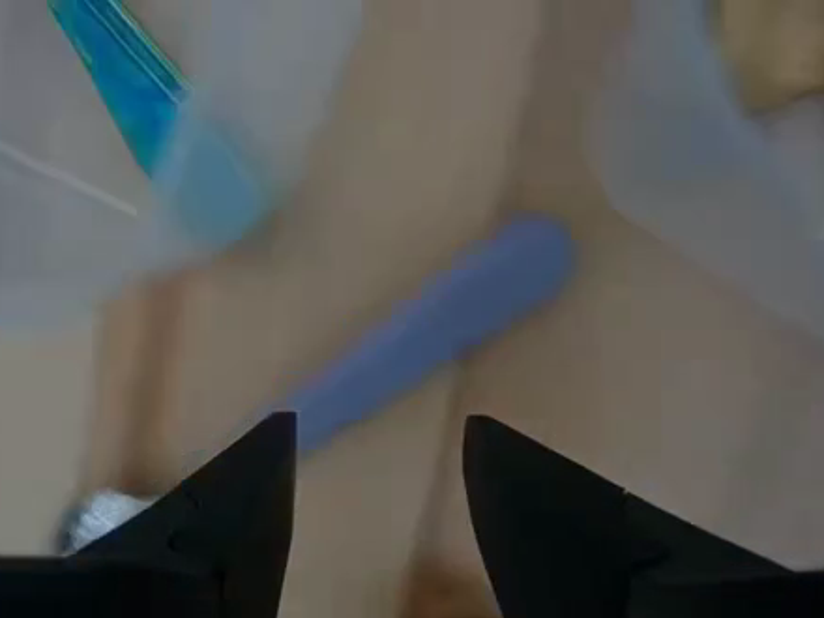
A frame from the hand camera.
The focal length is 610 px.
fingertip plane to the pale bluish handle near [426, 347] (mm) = 34
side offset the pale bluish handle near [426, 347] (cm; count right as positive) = 1.0
